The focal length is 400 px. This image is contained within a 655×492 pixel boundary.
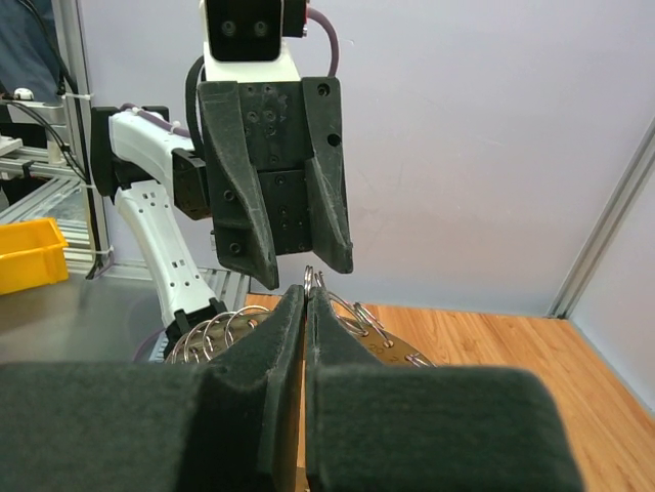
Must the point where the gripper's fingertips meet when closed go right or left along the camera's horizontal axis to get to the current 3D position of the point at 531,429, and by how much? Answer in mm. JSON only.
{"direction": "right", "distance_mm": 22}

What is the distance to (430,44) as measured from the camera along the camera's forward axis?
0.653 m

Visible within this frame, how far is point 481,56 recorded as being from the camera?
66.5 cm

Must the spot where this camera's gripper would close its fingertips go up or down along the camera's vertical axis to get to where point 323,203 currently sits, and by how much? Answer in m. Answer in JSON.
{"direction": "up", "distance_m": 0.039}

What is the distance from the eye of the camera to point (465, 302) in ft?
3.008

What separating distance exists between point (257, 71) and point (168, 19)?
1.650 feet

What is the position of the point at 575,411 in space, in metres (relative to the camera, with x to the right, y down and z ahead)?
(0.418, 0.279, 0.655)

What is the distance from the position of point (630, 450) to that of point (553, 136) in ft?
1.752

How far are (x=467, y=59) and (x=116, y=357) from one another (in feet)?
2.441

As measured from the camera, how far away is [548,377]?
716 millimetres

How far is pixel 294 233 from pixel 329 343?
0.488 ft

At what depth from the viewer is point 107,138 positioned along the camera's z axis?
0.495 meters

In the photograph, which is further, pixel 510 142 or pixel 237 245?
pixel 510 142

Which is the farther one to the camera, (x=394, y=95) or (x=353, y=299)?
(x=353, y=299)

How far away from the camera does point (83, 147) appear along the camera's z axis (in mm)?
680

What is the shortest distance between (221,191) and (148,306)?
0.581 m

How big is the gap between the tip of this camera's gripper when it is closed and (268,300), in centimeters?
66.0

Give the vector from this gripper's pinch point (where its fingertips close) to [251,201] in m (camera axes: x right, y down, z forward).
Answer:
(-0.029, -0.040, 0.044)

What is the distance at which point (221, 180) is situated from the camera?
221mm

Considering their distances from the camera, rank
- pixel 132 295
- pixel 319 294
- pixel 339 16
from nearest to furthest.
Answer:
pixel 319 294 → pixel 339 16 → pixel 132 295

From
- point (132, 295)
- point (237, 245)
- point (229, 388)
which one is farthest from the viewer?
point (132, 295)

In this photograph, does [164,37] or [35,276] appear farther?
[35,276]

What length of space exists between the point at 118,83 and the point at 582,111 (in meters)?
0.816

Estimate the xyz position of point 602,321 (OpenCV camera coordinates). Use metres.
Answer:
(0.581, 0.163, 0.824)

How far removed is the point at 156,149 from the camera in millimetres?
422

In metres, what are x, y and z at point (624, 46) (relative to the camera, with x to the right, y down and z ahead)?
(0.507, -0.331, 0.666)

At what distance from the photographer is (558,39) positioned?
2.153ft
